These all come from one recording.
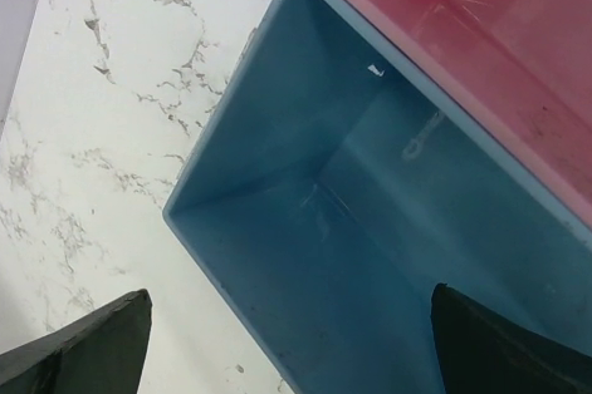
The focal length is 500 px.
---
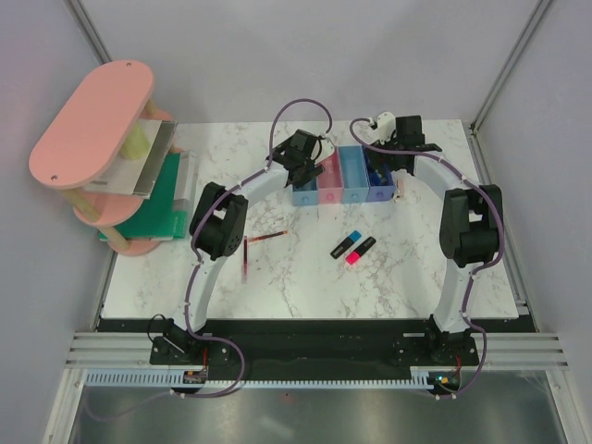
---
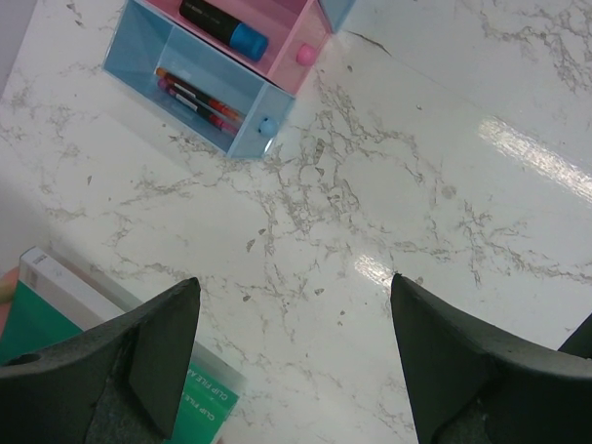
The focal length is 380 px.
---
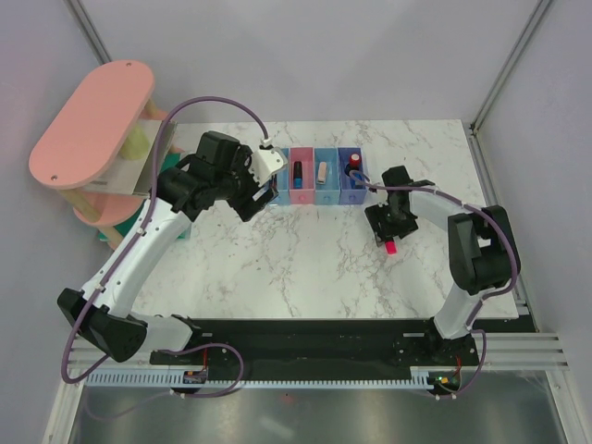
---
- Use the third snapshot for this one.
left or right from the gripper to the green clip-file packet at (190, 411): left
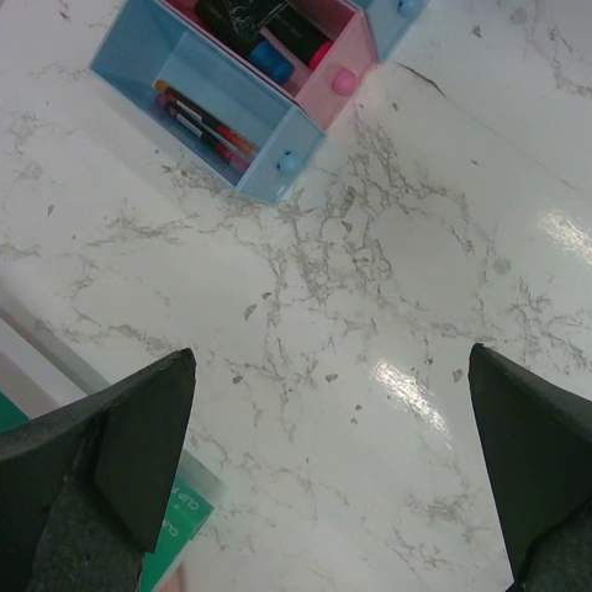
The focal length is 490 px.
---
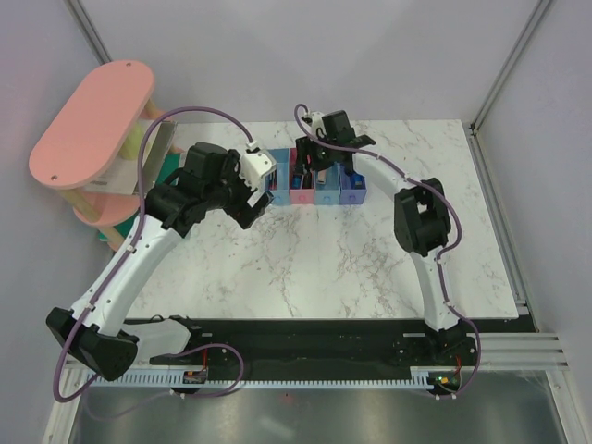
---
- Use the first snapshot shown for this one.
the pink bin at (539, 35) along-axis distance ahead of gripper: 4.4 cm
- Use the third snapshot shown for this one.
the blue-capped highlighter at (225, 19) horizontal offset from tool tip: 7.2 cm left
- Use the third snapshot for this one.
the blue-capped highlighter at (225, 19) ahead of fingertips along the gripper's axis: 33.5 cm
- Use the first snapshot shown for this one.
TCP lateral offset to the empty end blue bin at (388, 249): 3.5 cm right
